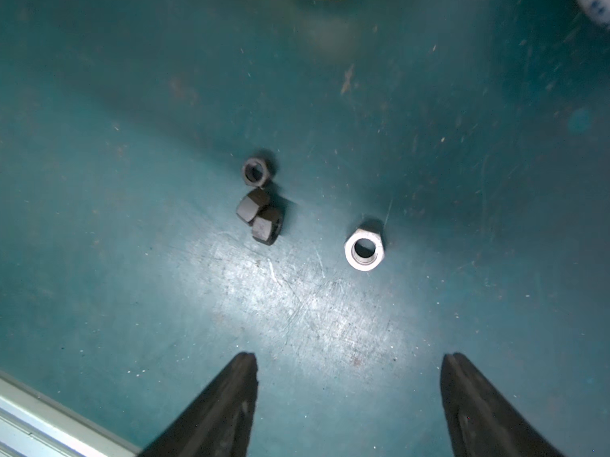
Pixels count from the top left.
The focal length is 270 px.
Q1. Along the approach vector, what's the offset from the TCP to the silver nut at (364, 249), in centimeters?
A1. Still 9.0 cm.

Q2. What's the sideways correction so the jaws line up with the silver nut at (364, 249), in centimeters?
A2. I'd say 1.4 cm right.

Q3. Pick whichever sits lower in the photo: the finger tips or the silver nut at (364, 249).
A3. The finger tips are lower in the photo.

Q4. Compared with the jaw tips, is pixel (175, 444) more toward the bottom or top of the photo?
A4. Pixel (175, 444) is closer to the bottom edge than the jaw tips.

